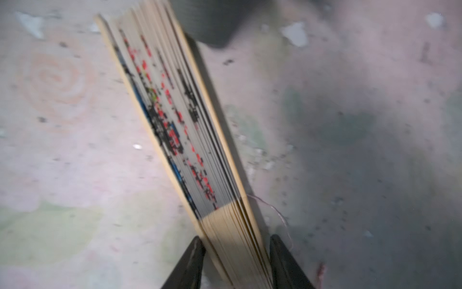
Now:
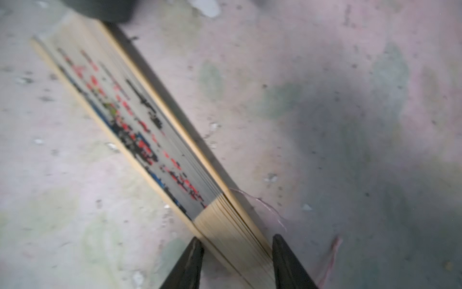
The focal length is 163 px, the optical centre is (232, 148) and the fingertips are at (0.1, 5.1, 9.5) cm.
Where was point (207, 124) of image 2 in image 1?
[284, 145]
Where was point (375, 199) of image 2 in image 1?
[437, 233]
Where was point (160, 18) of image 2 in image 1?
[253, 45]
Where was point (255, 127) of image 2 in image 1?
[328, 151]
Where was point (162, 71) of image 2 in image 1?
[249, 93]
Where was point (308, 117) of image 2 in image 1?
[377, 147]
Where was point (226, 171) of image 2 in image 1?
[296, 191]
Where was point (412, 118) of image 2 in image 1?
out of view
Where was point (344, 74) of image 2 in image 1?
[416, 108]
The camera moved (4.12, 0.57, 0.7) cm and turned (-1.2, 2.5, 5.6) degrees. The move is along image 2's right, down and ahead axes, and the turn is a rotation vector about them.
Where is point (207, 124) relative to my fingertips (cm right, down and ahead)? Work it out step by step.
Match in image 1: (284, 145)
Lens distortion: small
With the camera's turn undone = (284, 145) rotated by (1.2, -2.5, -5.6) degrees = (276, 137)
Parallax in x = 276 - 207 = 69 px
Pixels from centre = 276 - 232 = 44 px
Depth = (focal length * move right - pixels from centre * move ahead) / parallax = (163 * 4.12 - 44 * 0.7) / 69 = (671.56 - 30.8) / 69 = 640.76 / 69 = 9.3 cm
Right of the camera = (x - centre x) * depth / focal length = (207 - 232) * 9.3 / 163 = -1.4 cm
Down from the camera = (y - centre y) * depth / focal length = (124 - 148) * 9.3 / 163 = -1.4 cm
From the fingertips = (right, down, depth) - fingertips = (-1.4, -1.4, 9.3) - (0.1, 5.1, 9.5) = (-1.5, -6.5, -0.2) cm
Between the fingers? no
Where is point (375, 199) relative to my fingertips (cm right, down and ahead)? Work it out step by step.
Match in image 1: (437, 233)
Lens distortion: small
With the camera's turn undone = (437, 233) rotated by (1.2, -2.5, -5.6) degrees = (424, 206)
Parallax in x = 424 - 375 = 49 px
Pixels from centre = 424 - 232 = 192 px
Depth = (focal length * move right - pixels from centre * move ahead) / parallax = (163 * 4.12 - 192 * 0.7) / 49 = (671.56 - 134.4) / 49 = 537.16 / 49 = 11.0 cm
Right of the camera ≈ 9.8 cm
Down from the camera ≈ 3.2 cm
From the fingertips = (right, down, depth) - fingertips = (9.8, 3.2, 11.0) - (0.1, 5.1, 9.5) = (9.7, -1.9, 1.5) cm
Between the fingers? no
